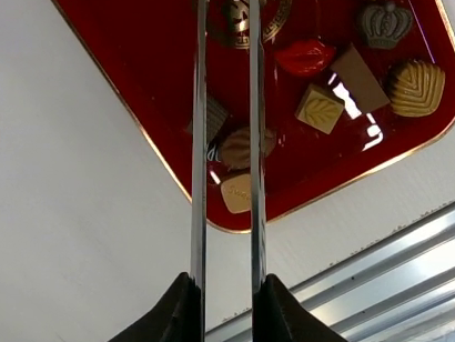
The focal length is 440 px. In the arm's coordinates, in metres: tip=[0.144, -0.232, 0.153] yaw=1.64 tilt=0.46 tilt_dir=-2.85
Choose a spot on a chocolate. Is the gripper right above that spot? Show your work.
Chocolate: pixel (385, 23)
Spot straight below the gripper: (252, 178)
Error right in the image ≈ 0.066 m
Error up in the image ≈ 0.086 m
Image right, in the arm's axes = (cos(yaw), sin(yaw)) = (cos(1.64), sin(1.64)) = (-0.069, 0.998)
Image up, in the arm's axes = (-sin(yaw), cos(yaw)) = (-0.998, -0.069)
Move = error right · image right + error up · image up = 0.066 · (-0.069, 0.998) + 0.086 · (-0.998, -0.069) = (-0.090, 0.060) m
Goal = tip + move = (0.144, -0.232) + (-0.090, 0.060) = (0.054, -0.172) m
Distance to move = √((-0.090)² + 0.060²) = 0.108 m
Lined up (within 0.02 m)? 0.108 ≥ 0.02, so no
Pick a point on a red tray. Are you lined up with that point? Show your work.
Red tray: pixel (131, 14)
Spot straight below the gripper: (252, 178)
Error right in the image ≈ -0.070 m
Error up in the image ≈ 0.090 m
Image right, in the arm's axes = (cos(yaw), sin(yaw)) = (cos(1.64), sin(1.64)) = (-0.069, 0.998)
Image up, in the arm's axes = (-sin(yaw), cos(yaw)) = (-0.998, -0.069)
Move = error right · image right + error up · image up = -0.070 · (-0.069, 0.998) + 0.090 · (-0.998, -0.069) = (-0.085, -0.076) m
Goal = tip + move = (0.144, -0.232) + (-0.085, -0.076) = (0.059, -0.308) m
Distance to move = √((-0.085)² + (-0.076)²) = 0.114 m
Lined up (within 0.02 m)? 0.114 ≥ 0.02, so no
